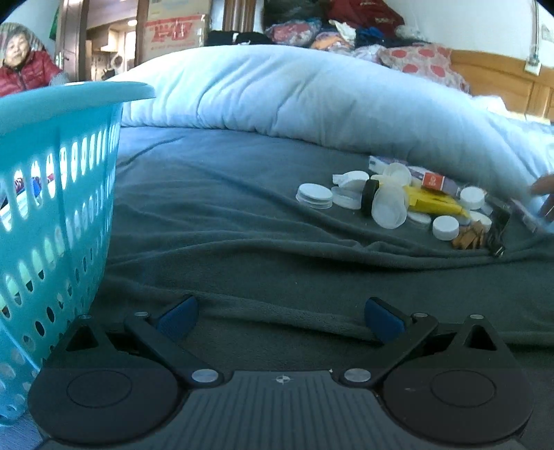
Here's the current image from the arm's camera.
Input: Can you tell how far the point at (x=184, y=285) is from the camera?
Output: 14.5 centimeters
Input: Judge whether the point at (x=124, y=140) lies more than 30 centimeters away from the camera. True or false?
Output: true
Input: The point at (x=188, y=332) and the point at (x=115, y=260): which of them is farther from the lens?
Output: the point at (x=115, y=260)
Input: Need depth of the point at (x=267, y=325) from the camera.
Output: 12.9 centimeters
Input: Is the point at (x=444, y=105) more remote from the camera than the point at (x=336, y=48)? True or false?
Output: false
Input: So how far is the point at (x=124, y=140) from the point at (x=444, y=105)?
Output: 65.8 centimeters
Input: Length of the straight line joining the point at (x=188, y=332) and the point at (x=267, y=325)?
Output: 4.1 centimeters
